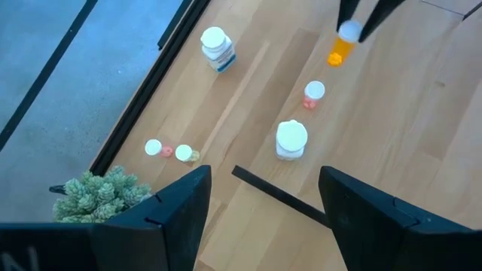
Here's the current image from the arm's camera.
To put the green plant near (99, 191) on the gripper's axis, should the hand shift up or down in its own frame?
Down.
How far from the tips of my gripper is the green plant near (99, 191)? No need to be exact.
315 mm.
